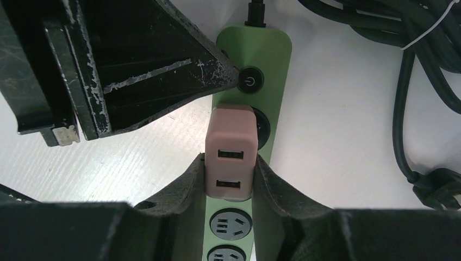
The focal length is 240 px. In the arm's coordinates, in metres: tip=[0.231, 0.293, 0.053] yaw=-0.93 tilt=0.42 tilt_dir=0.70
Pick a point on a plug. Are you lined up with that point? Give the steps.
Plug: at (231, 141)
Spot straight below the gripper: (229, 157)
Error right in the picture ~ 0.001 m
Error up in the picture ~ 0.027 m
Picture right, in the arm's axes = (cos(yaw), sin(yaw)) = (cos(-0.93), sin(-0.93)) = (0.598, -0.802)
Picture up, in the arm's axes = (-sin(yaw), cos(yaw)) = (0.802, 0.598)
Move = error right * picture right + error up * picture up = 0.001 * (0.598, -0.802) + 0.027 * (0.802, 0.598) = (0.022, 0.015) m
Target = tip + move = (0.231, 0.293) + (0.022, 0.015) = (0.253, 0.308) m
Distance to move = sqrt(0.022**2 + 0.015**2) = 0.027 m
Lined up (within 0.02 m)? 0.027 >= 0.02, so no
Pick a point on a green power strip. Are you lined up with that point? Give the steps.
Green power strip: at (256, 47)
Spot straight below the gripper: (229, 157)
Error right in the picture ~ 0.015 m
Error up in the picture ~ 0.064 m
Picture right, in the arm's axes = (cos(yaw), sin(yaw)) = (cos(-0.93), sin(-0.93)) = (0.598, -0.802)
Picture up, in the arm's axes = (-sin(yaw), cos(yaw)) = (0.802, 0.598)
Move = error right * picture right + error up * picture up = 0.015 * (0.598, -0.802) + 0.064 * (0.802, 0.598) = (0.060, 0.026) m
Target = tip + move = (0.231, 0.293) + (0.060, 0.026) = (0.291, 0.319) m
Distance to move = sqrt(0.060**2 + 0.026**2) = 0.065 m
Lined up (within 0.02 m)? 0.065 >= 0.02, so no
